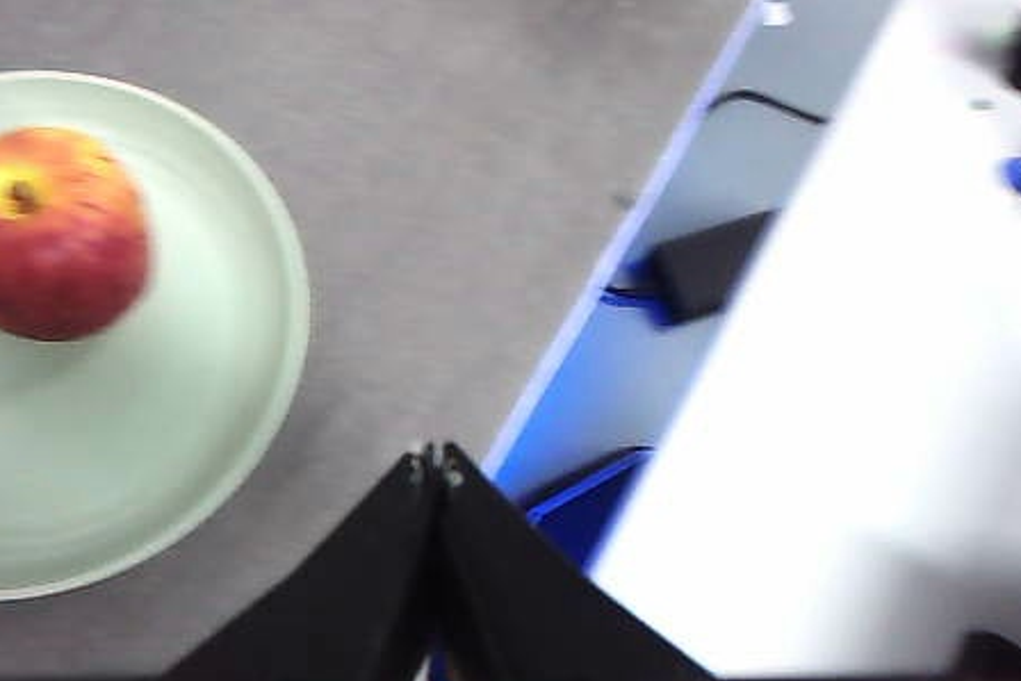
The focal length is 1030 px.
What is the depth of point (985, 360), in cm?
42.3
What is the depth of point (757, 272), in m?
0.43
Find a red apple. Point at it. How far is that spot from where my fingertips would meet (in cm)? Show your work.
Where the fingertips would meet: at (433, 479), depth ≈ 13.3 cm
Red apple: at (39, 233), depth ≈ 33.7 cm
Forward = object depth - fingertip depth = 33.7 - 13.3 = 20.4 cm
Right of the fingertips ≈ -12.8 cm
Down from the fingertips ≈ -3.9 cm
Distance = √(forward² + right² + down²) = √(20.4² + (-12.8)² + (-3.9)²) = 24.4 cm
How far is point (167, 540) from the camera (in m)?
0.35
